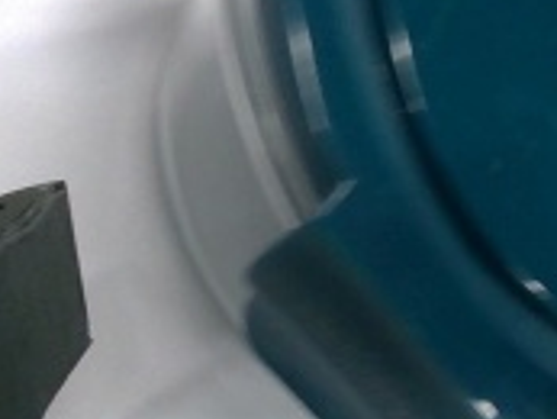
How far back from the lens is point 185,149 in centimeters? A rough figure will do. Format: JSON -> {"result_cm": 16}
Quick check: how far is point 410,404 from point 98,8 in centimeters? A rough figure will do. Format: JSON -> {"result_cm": 11}
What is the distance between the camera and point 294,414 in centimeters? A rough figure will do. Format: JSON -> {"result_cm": 16}
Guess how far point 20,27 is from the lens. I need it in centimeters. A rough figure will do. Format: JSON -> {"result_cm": 15}
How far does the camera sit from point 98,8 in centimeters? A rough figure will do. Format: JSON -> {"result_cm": 16}
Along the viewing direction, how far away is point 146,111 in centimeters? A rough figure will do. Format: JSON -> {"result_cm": 16}
